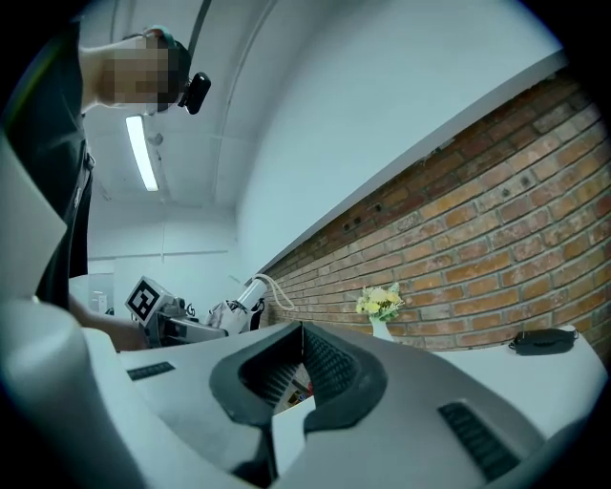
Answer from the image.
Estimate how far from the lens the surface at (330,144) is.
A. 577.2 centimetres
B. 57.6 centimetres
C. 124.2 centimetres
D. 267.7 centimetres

B

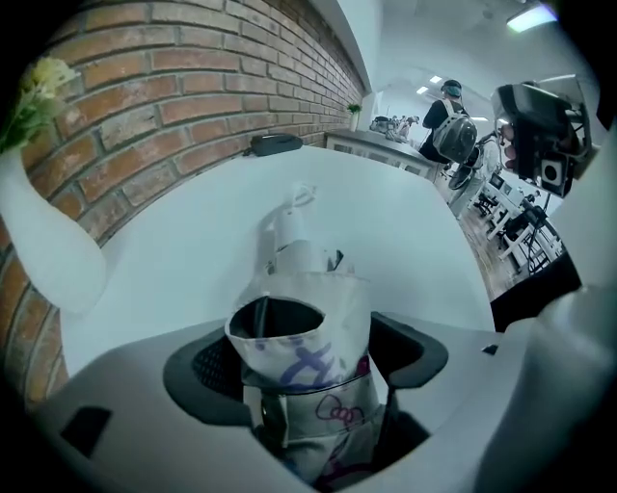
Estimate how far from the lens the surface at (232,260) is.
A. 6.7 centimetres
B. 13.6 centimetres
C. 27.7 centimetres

B

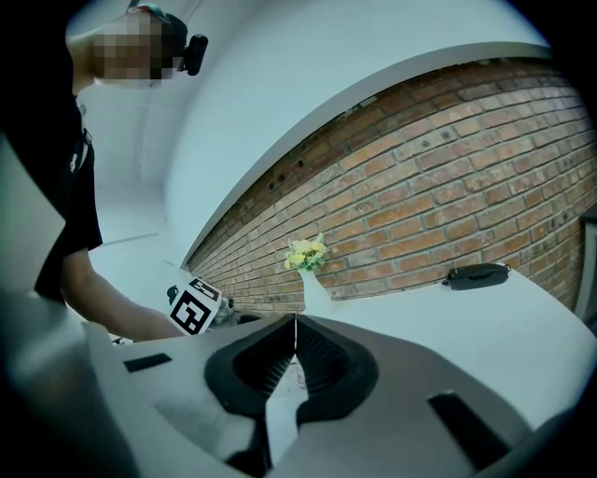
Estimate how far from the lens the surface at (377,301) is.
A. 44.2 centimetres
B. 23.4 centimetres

A

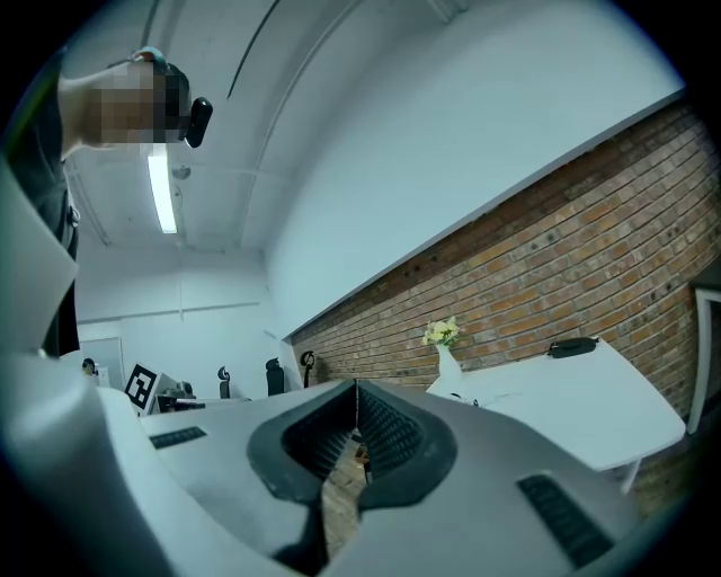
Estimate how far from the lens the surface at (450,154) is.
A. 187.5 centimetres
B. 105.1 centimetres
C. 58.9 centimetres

C

